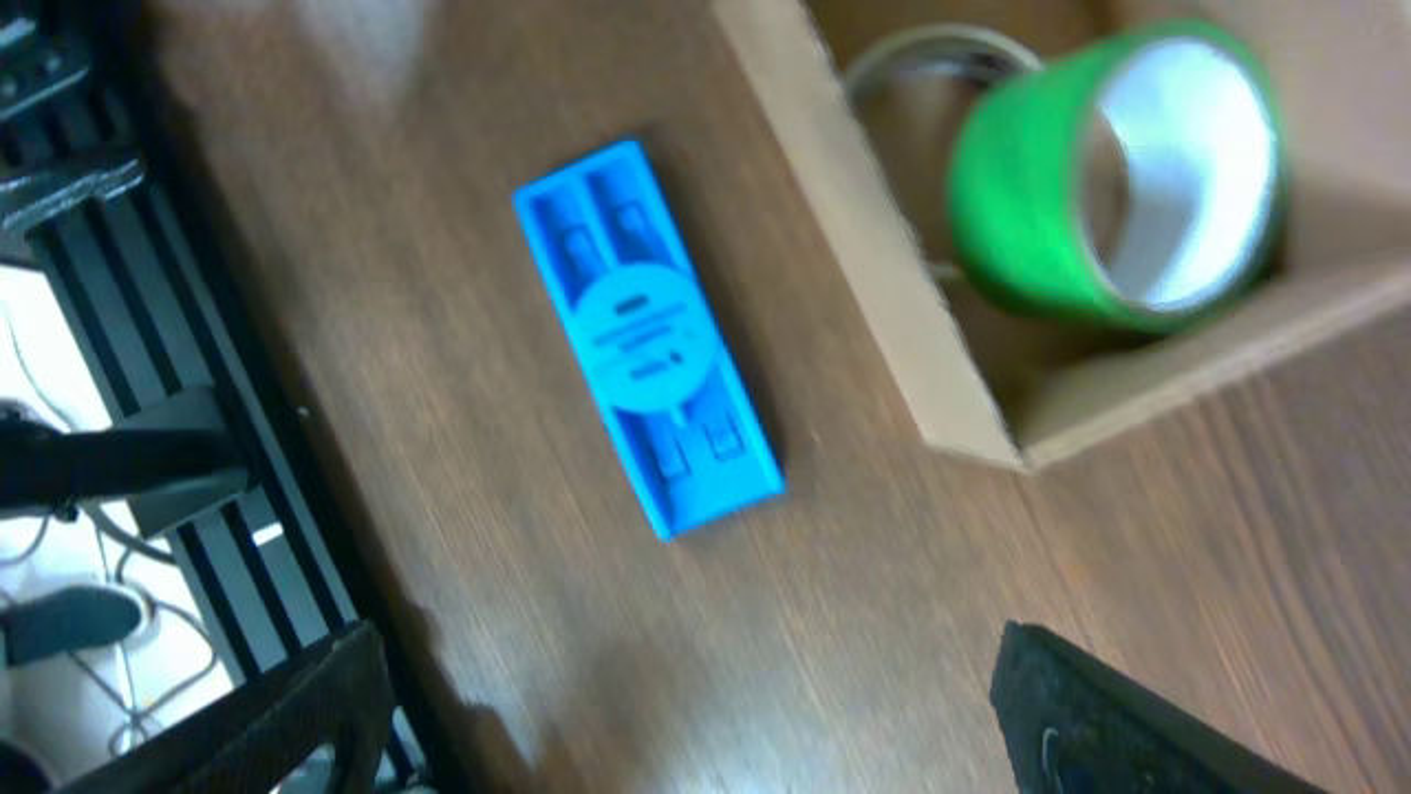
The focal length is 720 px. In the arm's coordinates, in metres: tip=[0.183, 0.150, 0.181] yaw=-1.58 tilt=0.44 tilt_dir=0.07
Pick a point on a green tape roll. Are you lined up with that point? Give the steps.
Green tape roll: pixel (1169, 78)
Spot straight below the gripper: (717, 491)
Gap right in the picture ≈ 0.141 m
Gap up in the picture ≈ 0.136 m
Picture right, in the arm's axes = (cos(yaw), sin(yaw)) = (cos(-1.58), sin(-1.58)) = (-0.009, -1.000)
Picture up, in the arm's axes = (-sin(yaw), cos(yaw)) = (1.000, -0.009)
Move = gap right * picture right + gap up * picture up = 0.141 * (-0.009, -1.000) + 0.136 * (1.000, -0.009) = (0.135, -0.142) m
Target = tip + move = (0.183, 0.150) + (0.135, -0.142) = (0.318, 0.008) m
Length of the move = sqrt(0.135^2 + (-0.142)^2) = 0.196 m
Lined up (within 0.02 m)? 0.196 >= 0.02, so no
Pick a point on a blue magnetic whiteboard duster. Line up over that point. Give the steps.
Blue magnetic whiteboard duster: pixel (596, 219)
Spot straight below the gripper: (717, 491)
Gap right in the picture ≈ -0.047 m
Gap up in the picture ≈ 0.105 m
Picture right, in the arm's axes = (cos(yaw), sin(yaw)) = (cos(-1.58), sin(-1.58)) = (-0.009, -1.000)
Picture up, in the arm's axes = (-sin(yaw), cos(yaw)) = (1.000, -0.009)
Move = gap right * picture right + gap up * picture up = -0.047 * (-0.009, -1.000) + 0.105 * (1.000, -0.009) = (0.105, 0.046) m
Target = tip + move = (0.183, 0.150) + (0.105, 0.046) = (0.288, 0.196) m
Length of the move = sqrt(0.105^2 + 0.046^2) = 0.115 m
Lined up before moving (within 0.02 m)? 0.115 >= 0.02, so no
